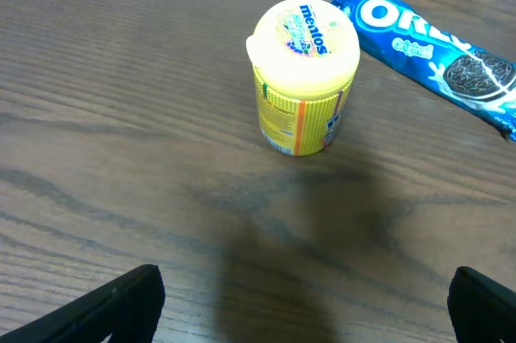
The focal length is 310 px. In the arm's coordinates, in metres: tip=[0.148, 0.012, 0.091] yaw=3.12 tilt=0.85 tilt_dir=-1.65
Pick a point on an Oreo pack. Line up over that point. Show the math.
Oreo pack: at (445, 61)
Spot straight below the gripper: (288, 291)
Gap right in the image ~ 0.109 m
Gap up in the image ~ 0.158 m
Image right, in the arm's axes = (cos(yaw), sin(yaw)) = (cos(3.12), sin(3.12)) = (-1.000, 0.022)
Image up, in the arm's axes = (-sin(yaw), cos(yaw)) = (-0.022, -1.000)
Move = gap right * image right + gap up * image up = 0.109 * (-1.000, 0.022) + 0.158 * (-0.022, -1.000) = (-0.112, -0.156) m
New position = tip + move = (0.148, 0.012) + (-0.112, -0.156) = (0.036, -0.144) m
Length of the move = sqrt((-0.112)**2 + (-0.156)**2) = 0.192 m
Lined up before the move (within 0.02 m)? 0.192 >= 0.02, so no
